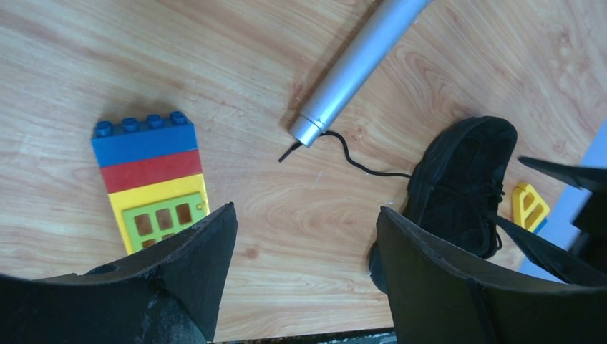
Input: Pushing the yellow block at (127, 200) in a straight line until it touches the shoe: which way does the yellow block at (127, 200) travel in the camera's view, left or right?
Output: right
Input: If this photo were rotated a quarter turn clockwise, which part would the shoe end up in, bottom or top?
Output: bottom
Input: If the gripper pulled the yellow block at (127, 200) sideways toward itself, which way would the yellow block at (127, 200) slide, right or left, from the camera's view?
Output: right
Input: If a function returns true when its first argument is nearer the camera, does `check(the yellow block at (127, 200), the shoe)` return true?
Output: yes
